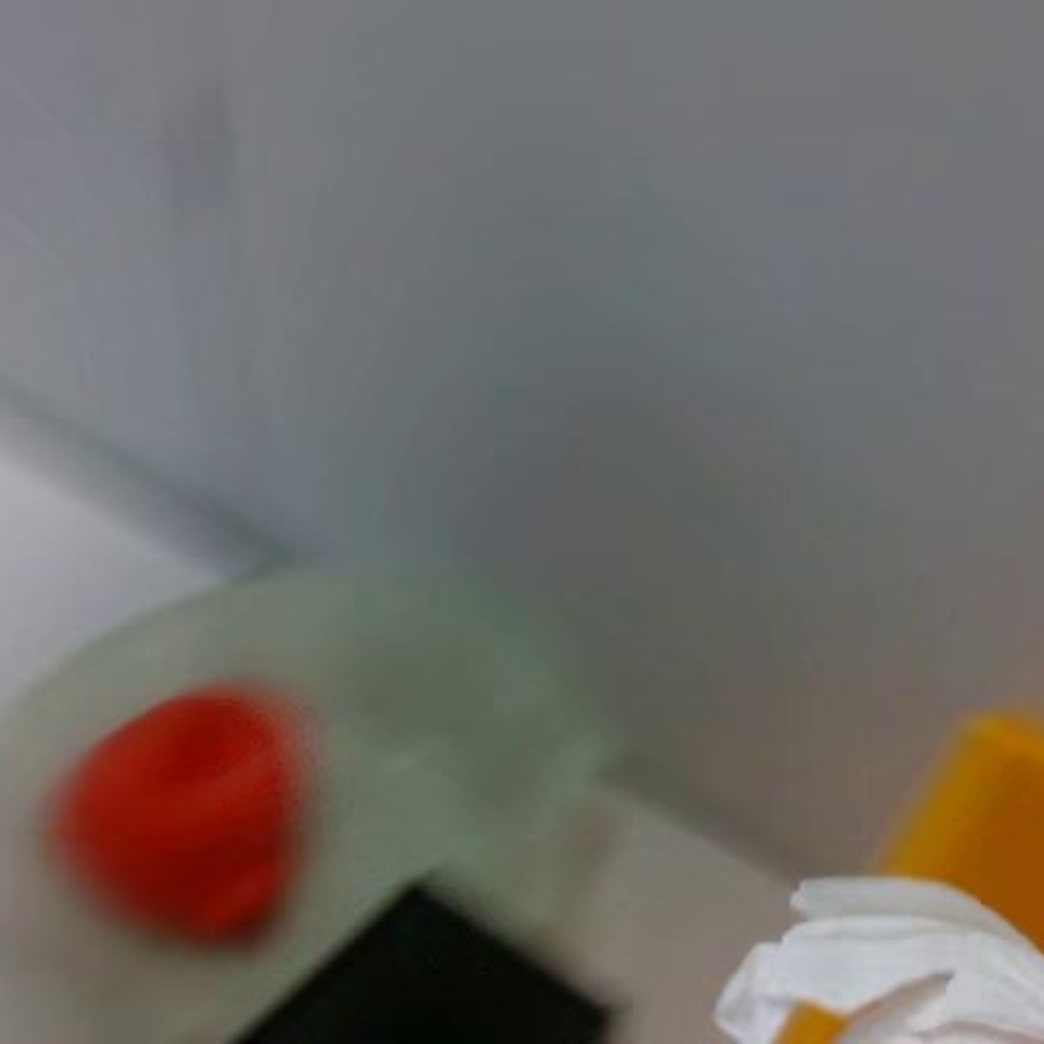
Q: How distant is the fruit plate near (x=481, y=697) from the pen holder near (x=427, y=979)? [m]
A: about 0.210 meters
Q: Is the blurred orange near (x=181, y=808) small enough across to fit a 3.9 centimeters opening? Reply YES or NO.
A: NO
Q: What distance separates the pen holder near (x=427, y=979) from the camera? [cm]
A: about 32.5 centimeters
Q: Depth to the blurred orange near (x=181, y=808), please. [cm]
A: about 43.6 centimeters
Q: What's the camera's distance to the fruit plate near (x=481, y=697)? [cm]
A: about 53.1 centimeters
